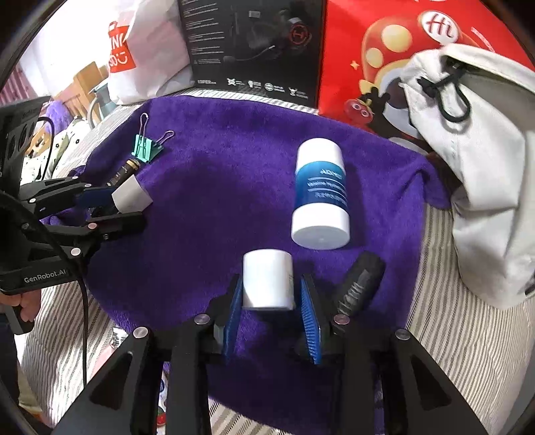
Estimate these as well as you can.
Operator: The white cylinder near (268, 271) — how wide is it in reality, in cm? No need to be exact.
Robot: roughly 3 centimetres
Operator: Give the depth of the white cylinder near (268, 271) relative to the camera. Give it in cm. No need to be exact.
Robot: 11 centimetres or so.
